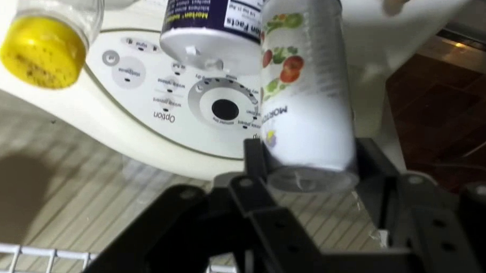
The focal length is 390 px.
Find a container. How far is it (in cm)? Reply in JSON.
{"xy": [306, 128], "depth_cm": 15.3}
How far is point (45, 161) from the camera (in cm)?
66.5
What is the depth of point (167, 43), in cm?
27.8
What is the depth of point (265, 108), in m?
0.169
